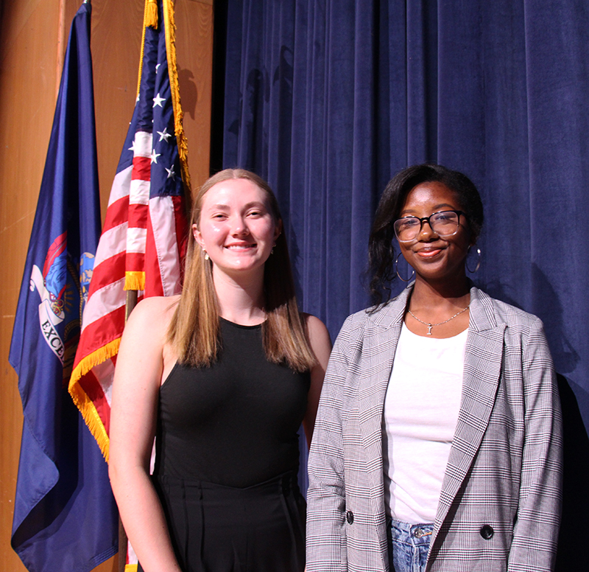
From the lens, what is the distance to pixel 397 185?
122 cm

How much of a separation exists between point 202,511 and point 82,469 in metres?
1.05

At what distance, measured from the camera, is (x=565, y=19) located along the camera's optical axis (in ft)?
4.13

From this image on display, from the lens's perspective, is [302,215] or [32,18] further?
[32,18]

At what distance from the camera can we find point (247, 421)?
126 cm

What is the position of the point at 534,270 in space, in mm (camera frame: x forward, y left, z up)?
(1310, -621, 39)

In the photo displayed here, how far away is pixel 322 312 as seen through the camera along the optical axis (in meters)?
2.10

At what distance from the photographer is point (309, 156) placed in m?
2.23

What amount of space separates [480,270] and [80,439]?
1646 millimetres

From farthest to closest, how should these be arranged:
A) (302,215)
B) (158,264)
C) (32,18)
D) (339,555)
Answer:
(32,18), (302,215), (158,264), (339,555)

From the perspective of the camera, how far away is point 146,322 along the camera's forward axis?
4.31ft

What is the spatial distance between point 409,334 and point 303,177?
4.45ft

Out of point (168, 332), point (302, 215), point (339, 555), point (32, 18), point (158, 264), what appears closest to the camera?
point (339, 555)

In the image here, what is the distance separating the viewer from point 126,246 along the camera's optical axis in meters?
2.03

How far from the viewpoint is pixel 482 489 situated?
3.19 ft

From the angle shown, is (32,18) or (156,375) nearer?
(156,375)

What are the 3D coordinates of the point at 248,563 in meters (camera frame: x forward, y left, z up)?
(1.20, 0.11, -0.66)

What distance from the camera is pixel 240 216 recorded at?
1355 millimetres

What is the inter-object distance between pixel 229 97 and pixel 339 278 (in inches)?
57.3

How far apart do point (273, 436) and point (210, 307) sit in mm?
373

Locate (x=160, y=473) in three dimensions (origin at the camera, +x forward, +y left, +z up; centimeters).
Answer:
(128, 34, -48)

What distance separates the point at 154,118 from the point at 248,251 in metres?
1.06

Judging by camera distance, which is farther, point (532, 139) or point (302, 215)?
point (302, 215)
